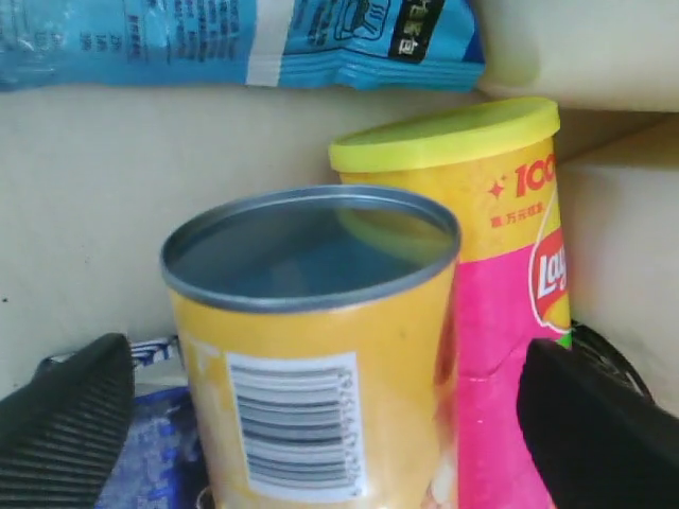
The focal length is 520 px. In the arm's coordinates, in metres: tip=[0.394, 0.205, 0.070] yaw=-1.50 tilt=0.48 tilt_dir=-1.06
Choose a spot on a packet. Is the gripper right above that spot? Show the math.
Packet: at (272, 42)
Spot straight below the gripper: (335, 371)
Error right in the picture ≈ 0.002 m
Error up in the picture ≈ 0.080 m
Picture right, in the arm's axes = (cos(yaw), sin(yaw)) = (cos(-1.50), sin(-1.50)) = (0.071, -0.997)
Picture up, in the arm's axes = (-sin(yaw), cos(yaw)) = (0.997, 0.071)
Move = error right × picture right + error up × picture up = 0.002 × (0.071, -0.997) + 0.080 × (0.997, 0.071) = (0.080, 0.004) m
Target = tip + move = (0.394, 0.205) + (0.080, 0.004) = (0.474, 0.209) m
Length of the move = √(0.080² + 0.004²) = 0.080 m
Lined up (within 0.02 m)? 0.080 ≥ 0.02, so no
